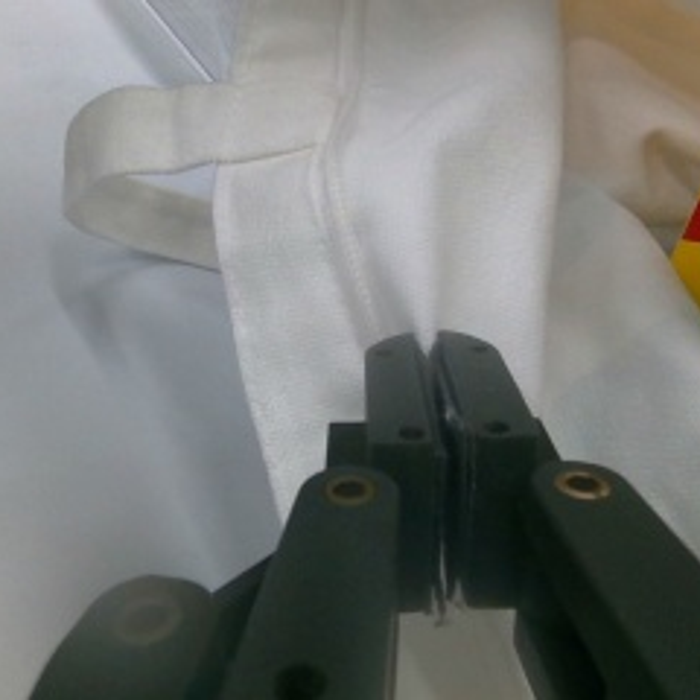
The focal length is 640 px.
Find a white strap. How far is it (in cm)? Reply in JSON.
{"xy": [144, 129], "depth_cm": 19.2}
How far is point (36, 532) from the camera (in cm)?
16.3
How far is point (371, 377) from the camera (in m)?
0.10
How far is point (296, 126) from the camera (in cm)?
18.2
